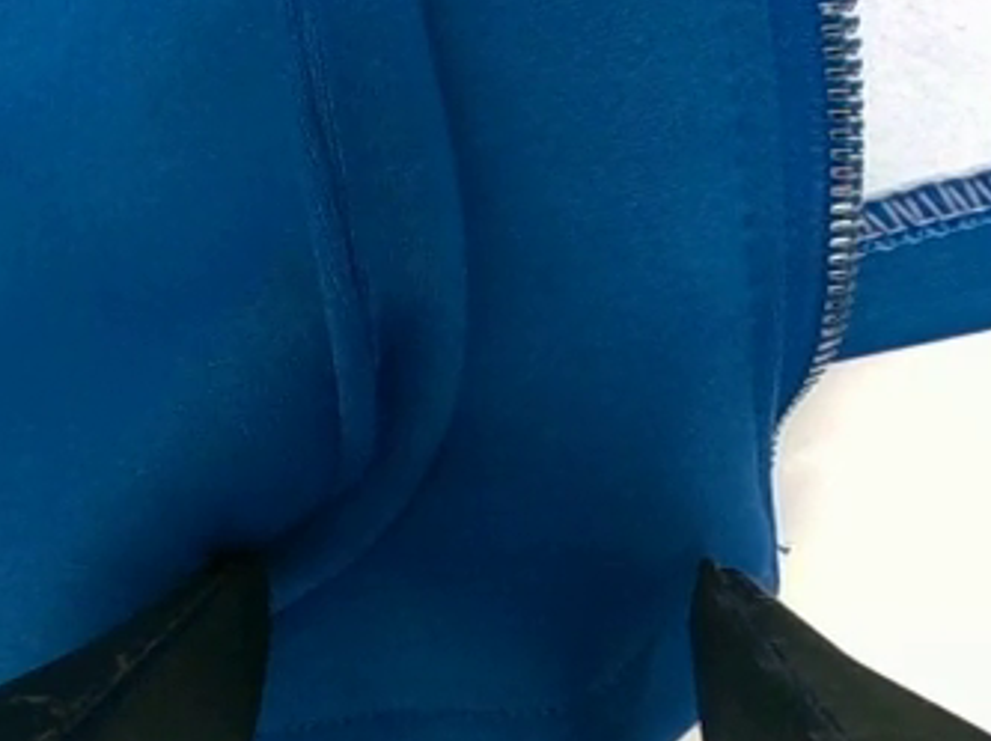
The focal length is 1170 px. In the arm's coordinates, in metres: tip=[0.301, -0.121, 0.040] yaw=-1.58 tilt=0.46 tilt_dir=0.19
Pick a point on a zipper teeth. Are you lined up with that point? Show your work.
Zipper teeth: at (837, 81)
Where the gripper would land: (487, 541)
Gap right in the image ≈ 0.042 m
Gap up in the image ≈ 0.059 m
Image right, in the arm's axes = (cos(yaw), sin(yaw)) = (cos(-1.58), sin(-1.58)) = (-0.009, -1.000)
Image up, in the arm's axes = (-sin(yaw), cos(yaw)) = (1.000, -0.009)
Move = gap right × image right + gap up × image up = 0.042 × (-0.009, -1.000) + 0.059 × (1.000, -0.009) = (0.059, -0.043) m
Goal = tip + move = (0.301, -0.121) + (0.059, -0.043) = (0.360, -0.164) m
Distance to move = √(0.059² + (-0.043)²) = 0.073 m
Lined up (within 0.02 m)? 0.073 ≥ 0.02, so no
